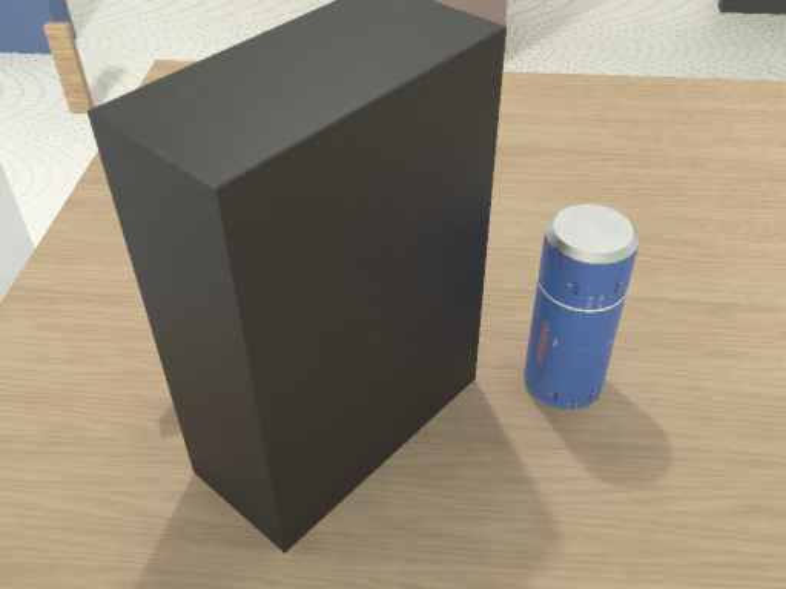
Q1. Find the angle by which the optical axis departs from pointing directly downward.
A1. about 47°

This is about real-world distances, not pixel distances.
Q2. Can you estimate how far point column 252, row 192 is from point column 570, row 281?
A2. about 220 mm

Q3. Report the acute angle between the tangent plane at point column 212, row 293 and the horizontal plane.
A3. about 90°

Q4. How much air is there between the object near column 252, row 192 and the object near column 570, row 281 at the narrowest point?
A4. about 32 mm

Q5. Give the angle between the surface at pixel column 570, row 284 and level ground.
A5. about 90°

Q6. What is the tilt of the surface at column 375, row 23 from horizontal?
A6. about 0°

